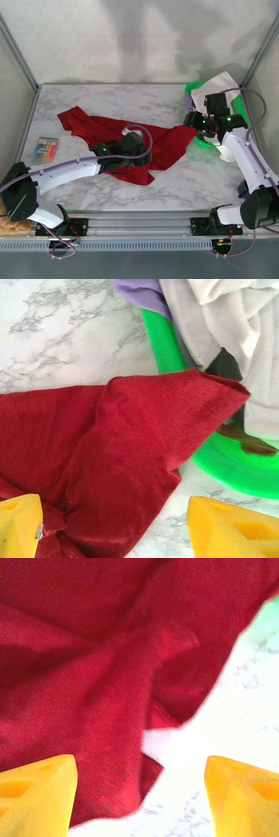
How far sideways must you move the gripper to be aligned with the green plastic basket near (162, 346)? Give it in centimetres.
From here, 3.8cm right.
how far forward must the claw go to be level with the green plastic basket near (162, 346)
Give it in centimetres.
Roughly 12.7cm ahead of the tips.
